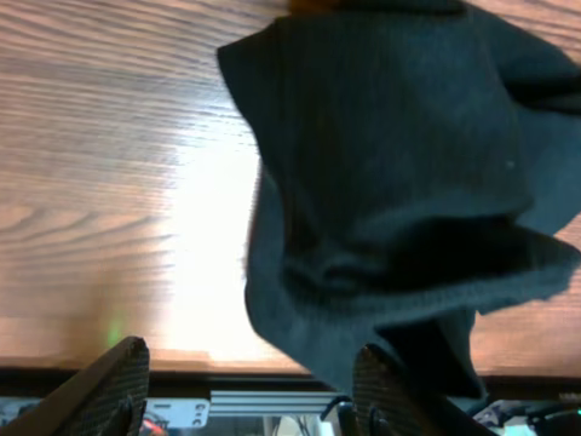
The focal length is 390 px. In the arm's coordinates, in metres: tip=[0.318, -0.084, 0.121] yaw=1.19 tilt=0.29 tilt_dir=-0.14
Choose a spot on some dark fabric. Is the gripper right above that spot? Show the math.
Dark fabric: at (444, 139)
Spot straight below the gripper: (234, 102)
Offset right in the picture ~ 0.062 m
Offset up in the picture ~ 0.028 m (measured parallel to the ground, though from here the point appears below the landing spot)
Picture right, in the arm's axes = (cos(yaw), sin(yaw)) = (cos(1.19), sin(1.19)) = (0.372, 0.928)
Picture up, in the arm's axes = (-sin(yaw), cos(yaw)) = (-0.928, 0.372)
Move = offset right * picture right + offset up * picture up = 0.062 * (0.372, 0.928) + 0.028 * (-0.928, 0.372) = (-0.003, 0.068) m
Target = tip + move = (0.318, -0.084) + (-0.003, 0.068) = (0.315, -0.016) m
Length of the move = sqrt((-0.003)**2 + 0.068**2) = 0.068 m
Lined up (within 0.02 m)? 0.068 >= 0.02, so no
